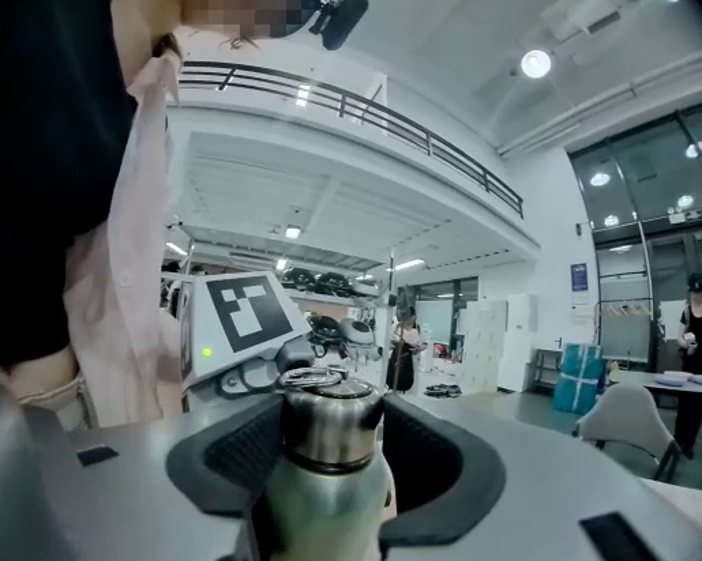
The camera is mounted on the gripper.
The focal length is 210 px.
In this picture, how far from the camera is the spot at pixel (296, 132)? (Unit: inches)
66.9 inches.
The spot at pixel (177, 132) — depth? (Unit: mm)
1258 millimetres.
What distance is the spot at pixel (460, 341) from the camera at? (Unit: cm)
465.8 centimetres.
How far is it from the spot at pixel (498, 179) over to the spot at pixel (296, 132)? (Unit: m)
3.585 metres.
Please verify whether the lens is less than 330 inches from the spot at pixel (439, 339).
Yes.
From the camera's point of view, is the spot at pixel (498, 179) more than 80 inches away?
Yes.
